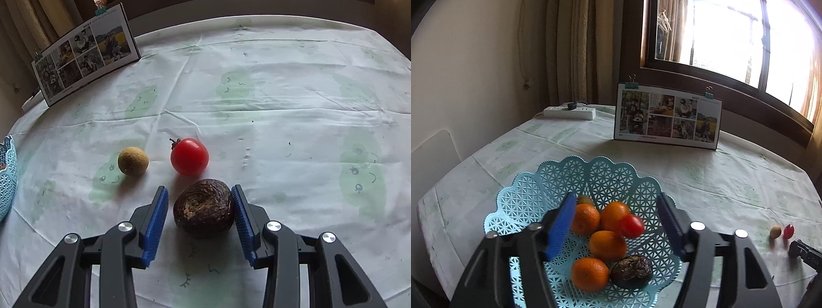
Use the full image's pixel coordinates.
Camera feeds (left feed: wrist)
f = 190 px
How wide is the tomato at 189,156 from the gripper's point of view, in inches? Number only.
1.2
Can you tell how far the bench at 293,87 is from the camera, in inches? Number only.
7.5
